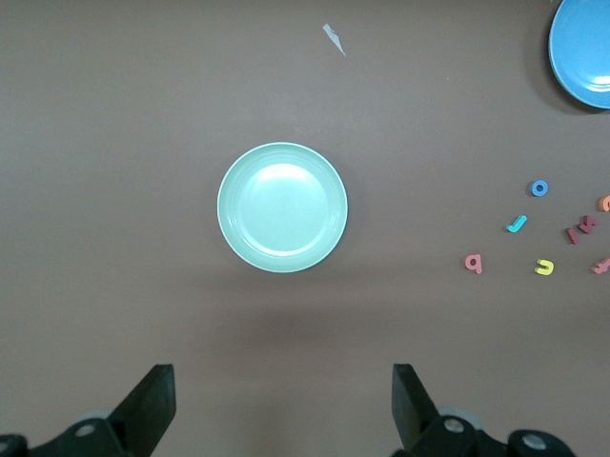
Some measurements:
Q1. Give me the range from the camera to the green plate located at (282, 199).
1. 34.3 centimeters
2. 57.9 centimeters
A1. 2

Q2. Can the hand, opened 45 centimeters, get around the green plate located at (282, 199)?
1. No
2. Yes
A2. 2

